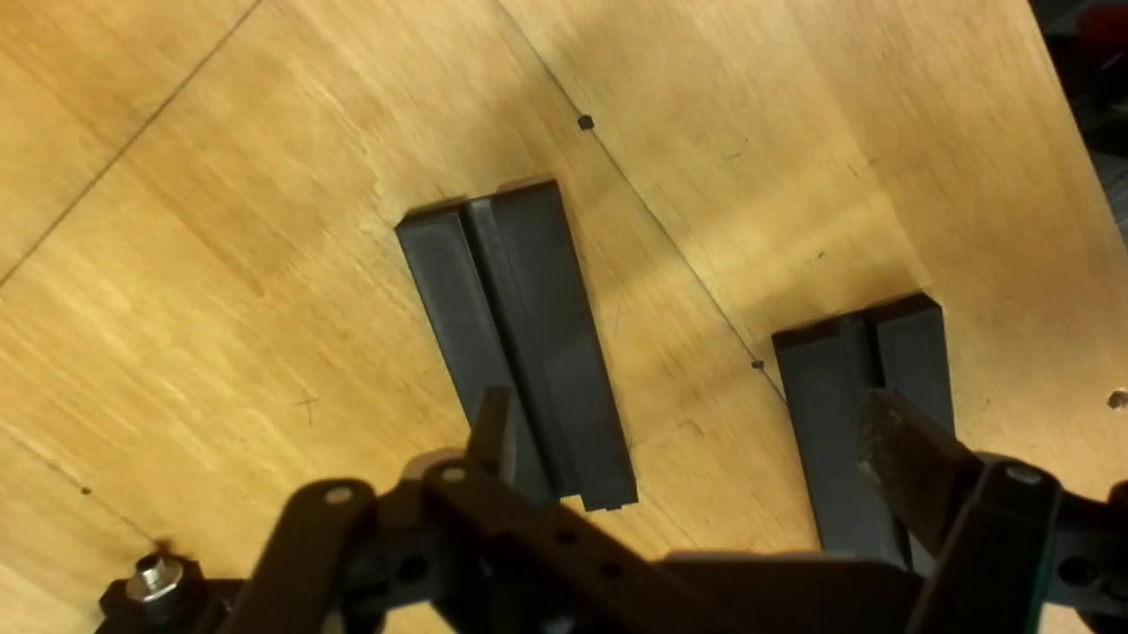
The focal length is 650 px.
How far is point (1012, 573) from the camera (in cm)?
8.4
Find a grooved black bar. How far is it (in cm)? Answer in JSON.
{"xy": [433, 236], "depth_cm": 24.1}
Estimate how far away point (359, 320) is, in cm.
27.6
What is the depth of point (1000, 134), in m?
0.24
